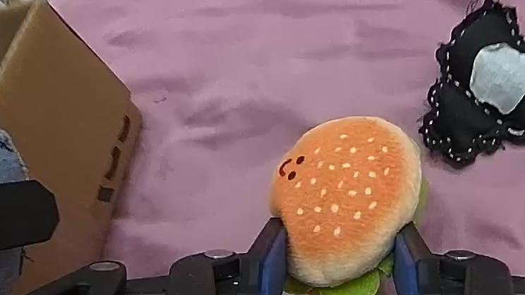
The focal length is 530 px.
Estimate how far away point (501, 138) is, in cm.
20.7
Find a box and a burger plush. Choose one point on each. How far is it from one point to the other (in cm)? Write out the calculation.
Box: pixel (70, 118), depth ≈ 21.3 cm
Burger plush: pixel (348, 185), depth ≈ 13.6 cm
Difference across the image ≈ 12.3 cm
Depth difference = 21.3 - 13.6 = 7.7 cm
Distance = √(difference across the image² + depth difference²) = √(12.3² + 7.7²) = 14.5 cm
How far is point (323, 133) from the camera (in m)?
0.151
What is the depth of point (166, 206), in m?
0.238
